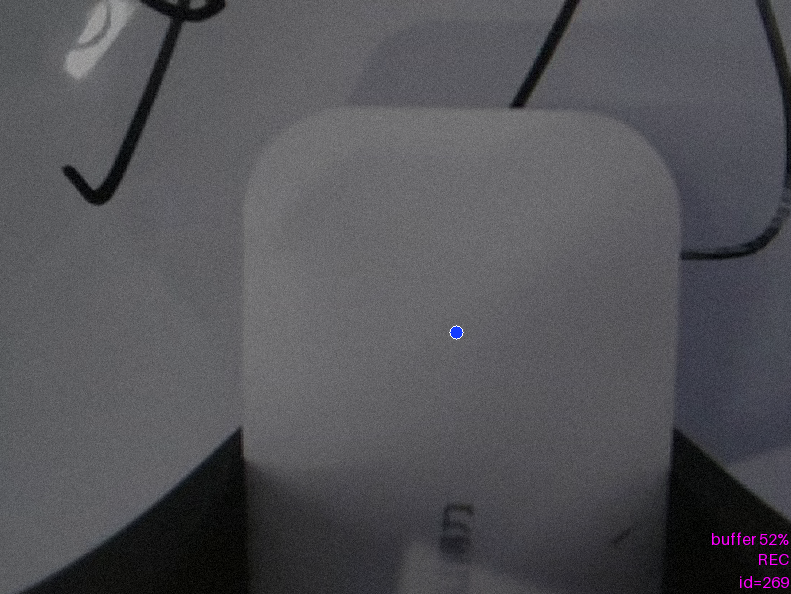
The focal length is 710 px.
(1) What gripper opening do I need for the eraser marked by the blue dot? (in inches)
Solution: about 2.4 in
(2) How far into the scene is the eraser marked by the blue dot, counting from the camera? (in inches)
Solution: about 4.0 in
